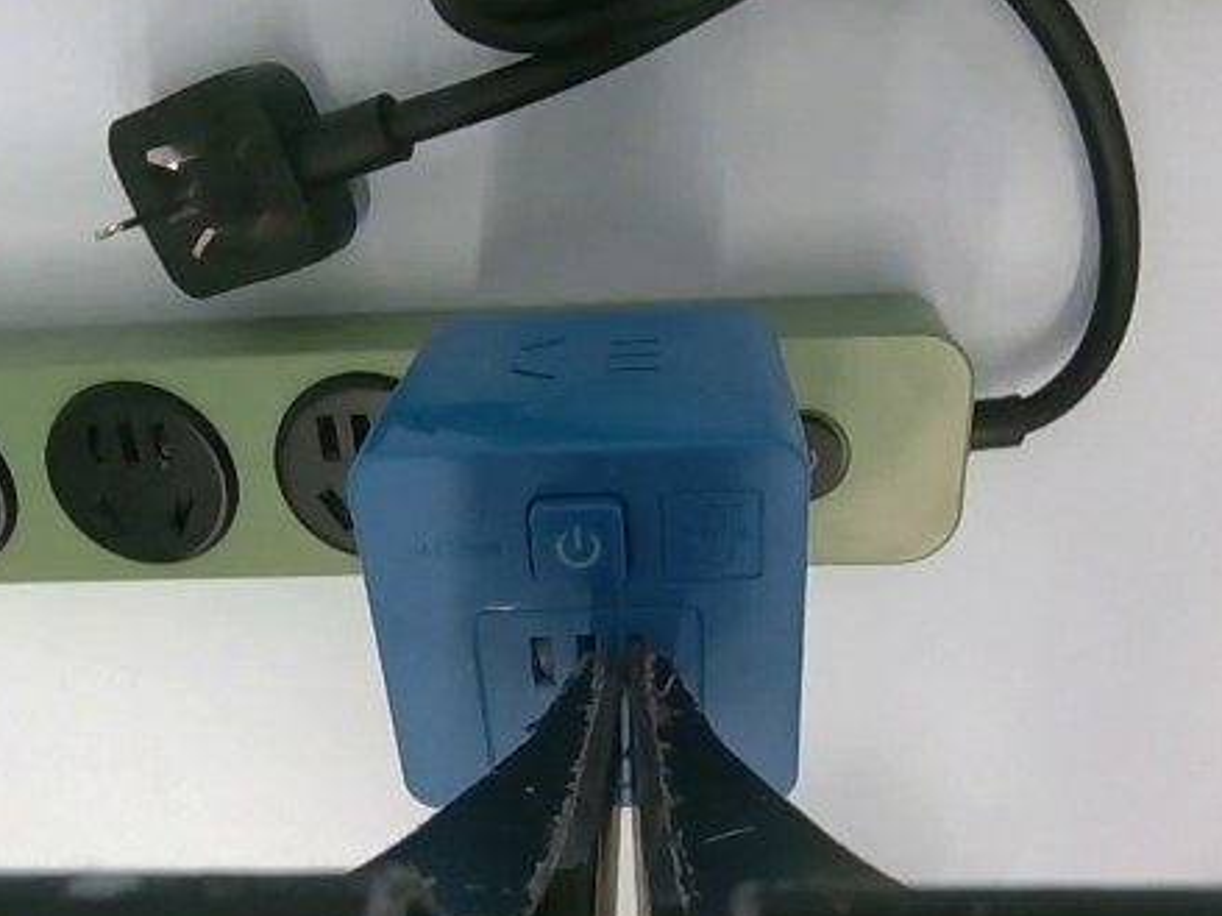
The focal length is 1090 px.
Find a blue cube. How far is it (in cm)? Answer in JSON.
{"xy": [555, 460], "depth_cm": 14.0}
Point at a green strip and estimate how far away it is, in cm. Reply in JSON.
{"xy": [889, 460], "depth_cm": 20.2}
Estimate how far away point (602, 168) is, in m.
0.210
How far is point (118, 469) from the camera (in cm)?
21.1
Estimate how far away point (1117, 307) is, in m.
0.206
